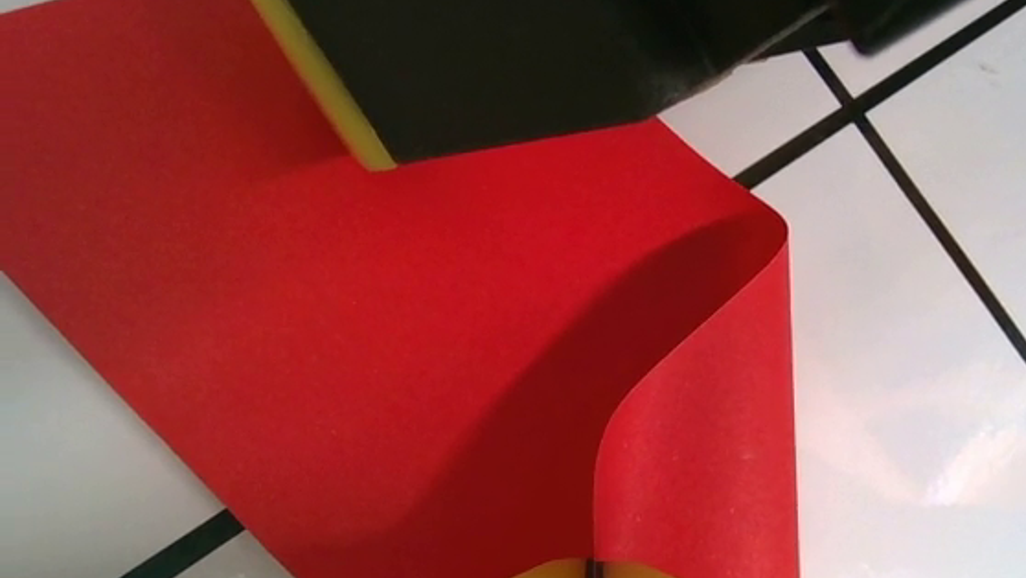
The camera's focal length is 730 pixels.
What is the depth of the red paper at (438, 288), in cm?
11.0
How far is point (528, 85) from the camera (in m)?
0.069
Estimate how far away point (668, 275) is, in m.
0.126
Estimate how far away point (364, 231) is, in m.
0.113
